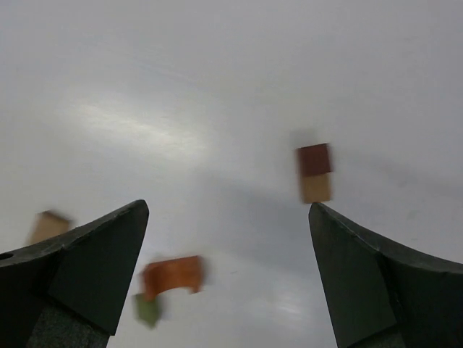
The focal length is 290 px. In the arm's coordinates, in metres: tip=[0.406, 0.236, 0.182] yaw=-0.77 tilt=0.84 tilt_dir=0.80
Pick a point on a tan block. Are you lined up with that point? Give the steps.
Tan block: at (315, 188)
Where the gripper would land if lowered vertically: (233, 184)
Gap right in the picture ≈ 0.087 m
Gap up in the picture ≈ -0.002 m
Picture right, in the arm's axes = (cos(yaw), sin(yaw)) = (cos(-0.77), sin(-0.77)) = (0.718, -0.696)
Picture up, in the arm's axes = (-sin(yaw), cos(yaw)) = (0.696, 0.718)
Move = gap right × picture right + gap up × picture up = 0.087 × (0.718, -0.696) + (-0.002) × (0.696, 0.718) = (0.061, -0.062) m
New position = tip + move = (0.406, 0.236) + (0.061, -0.062) = (0.467, 0.174) m
Distance to move = √(0.061² + (-0.062)²) = 0.087 m
Lined up (within 0.02 m)? 0.087 ≥ 0.02, so no
